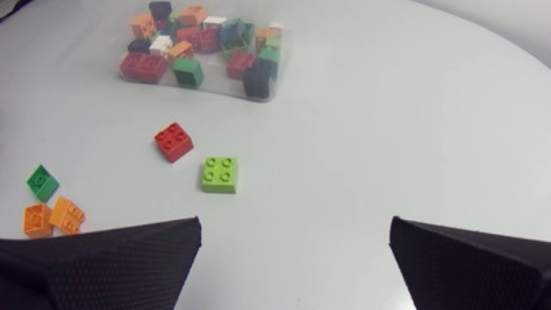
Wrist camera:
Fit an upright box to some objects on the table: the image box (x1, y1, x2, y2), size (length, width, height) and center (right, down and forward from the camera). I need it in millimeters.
1. lime green toy brick: [201, 156, 238, 194], [32, 32, 22], [-55, 24, 304] mm

